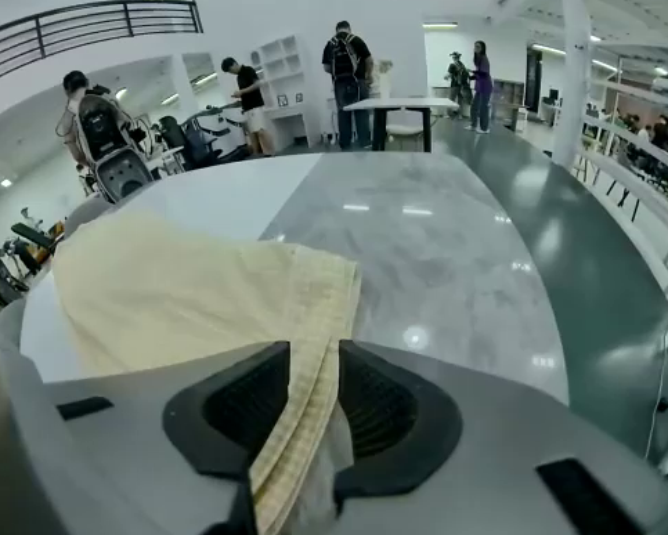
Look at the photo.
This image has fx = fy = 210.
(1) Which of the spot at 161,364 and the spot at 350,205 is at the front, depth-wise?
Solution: spot at 161,364
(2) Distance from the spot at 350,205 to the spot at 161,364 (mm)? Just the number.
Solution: 270
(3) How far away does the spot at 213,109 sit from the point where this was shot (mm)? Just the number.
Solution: 2586
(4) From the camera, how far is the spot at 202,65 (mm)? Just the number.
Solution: 3029
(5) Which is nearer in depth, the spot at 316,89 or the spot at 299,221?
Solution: spot at 299,221
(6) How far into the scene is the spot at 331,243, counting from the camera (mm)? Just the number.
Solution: 220
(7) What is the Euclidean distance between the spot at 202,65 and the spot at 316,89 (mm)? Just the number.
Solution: 3382
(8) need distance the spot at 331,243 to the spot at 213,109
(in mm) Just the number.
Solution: 4053
